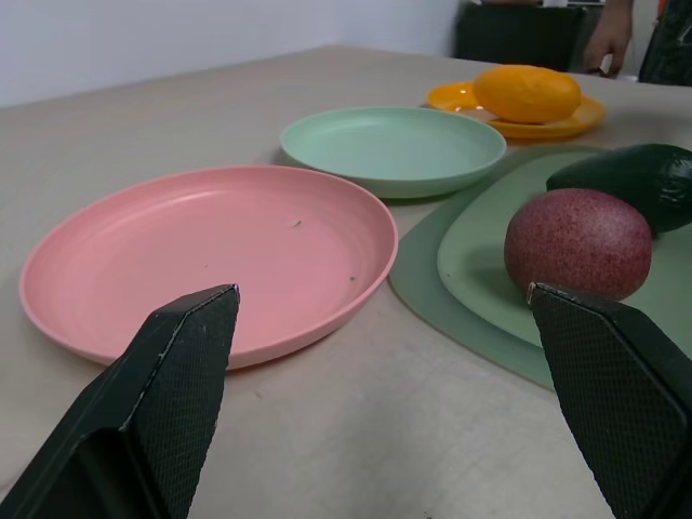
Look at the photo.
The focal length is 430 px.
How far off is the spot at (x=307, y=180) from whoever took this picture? The camera is 303 mm from the spot at (x=307, y=180).
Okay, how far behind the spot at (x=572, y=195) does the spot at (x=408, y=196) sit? Looks like 111 mm.
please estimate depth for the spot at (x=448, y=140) 402 mm or so.
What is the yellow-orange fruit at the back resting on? A yellow-orange plate
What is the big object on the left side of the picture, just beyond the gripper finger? A pink plate
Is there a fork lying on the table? No, there isn't one in view
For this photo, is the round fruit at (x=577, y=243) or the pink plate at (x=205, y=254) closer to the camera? It looks like the round fruit is nearer.
